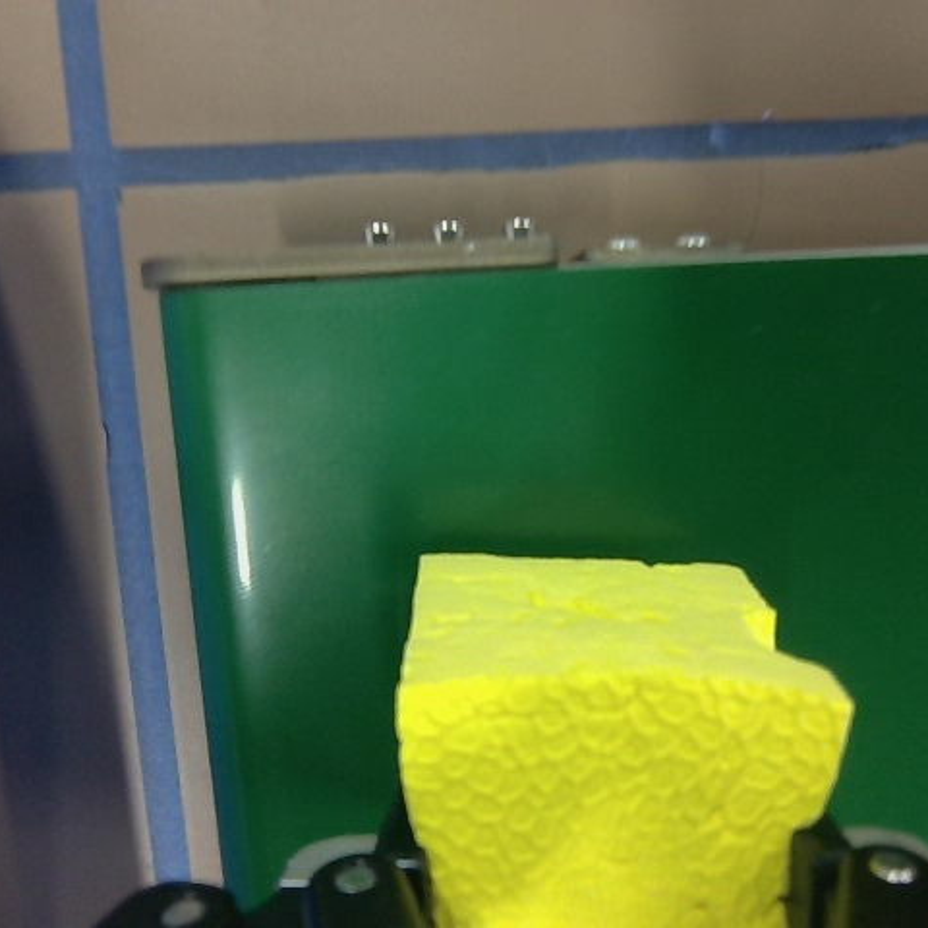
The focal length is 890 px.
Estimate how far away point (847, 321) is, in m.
0.183
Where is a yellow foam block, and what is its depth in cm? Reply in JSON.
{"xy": [615, 749], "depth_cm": 10.9}
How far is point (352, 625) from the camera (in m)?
0.182
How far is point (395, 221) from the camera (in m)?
0.237
